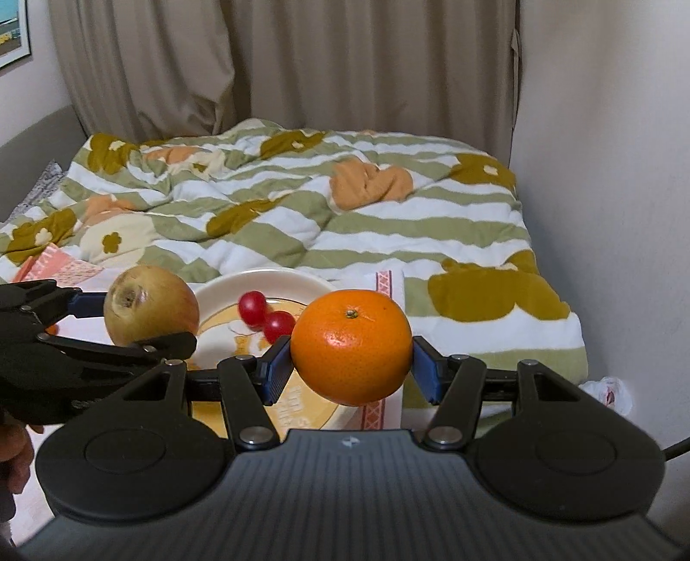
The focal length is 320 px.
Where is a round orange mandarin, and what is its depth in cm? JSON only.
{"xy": [351, 345], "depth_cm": 11.6}
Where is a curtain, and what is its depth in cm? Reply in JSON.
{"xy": [302, 64], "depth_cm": 111.6}
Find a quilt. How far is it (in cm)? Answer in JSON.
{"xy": [302, 202], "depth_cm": 72.6}
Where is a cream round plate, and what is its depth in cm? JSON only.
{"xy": [224, 287], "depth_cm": 30.9}
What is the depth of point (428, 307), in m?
0.465
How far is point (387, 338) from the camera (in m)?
0.120
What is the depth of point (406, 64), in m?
1.056
